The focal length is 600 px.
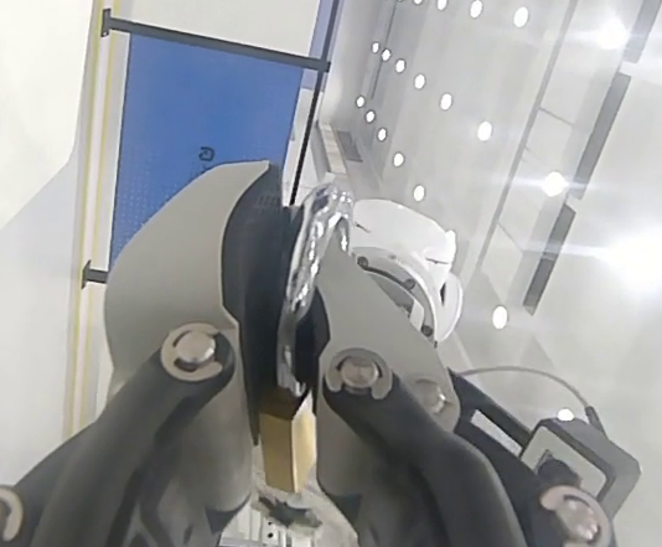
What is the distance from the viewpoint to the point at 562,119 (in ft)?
21.01

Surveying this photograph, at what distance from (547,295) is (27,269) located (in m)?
5.21

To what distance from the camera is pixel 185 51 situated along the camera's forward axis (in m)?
3.01

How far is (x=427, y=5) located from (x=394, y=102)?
145.5 centimetres

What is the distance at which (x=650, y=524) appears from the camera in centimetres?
492.4

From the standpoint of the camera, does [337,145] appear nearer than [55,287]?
No

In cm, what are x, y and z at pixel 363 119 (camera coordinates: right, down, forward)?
(49.5, -230.9, 887.6)

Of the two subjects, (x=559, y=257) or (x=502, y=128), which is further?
(x=502, y=128)

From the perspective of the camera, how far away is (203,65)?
10.013 feet

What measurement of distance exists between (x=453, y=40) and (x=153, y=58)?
616.8 cm

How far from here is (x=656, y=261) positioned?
527.4 centimetres

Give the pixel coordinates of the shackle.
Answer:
(311, 243)

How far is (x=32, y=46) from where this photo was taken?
49.4cm

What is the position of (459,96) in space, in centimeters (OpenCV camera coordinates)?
(173.8, -240.1, 803.7)

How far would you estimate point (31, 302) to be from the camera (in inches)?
112.06

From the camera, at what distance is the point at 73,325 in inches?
148.51

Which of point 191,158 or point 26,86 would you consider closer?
point 26,86

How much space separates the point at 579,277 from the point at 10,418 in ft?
17.03
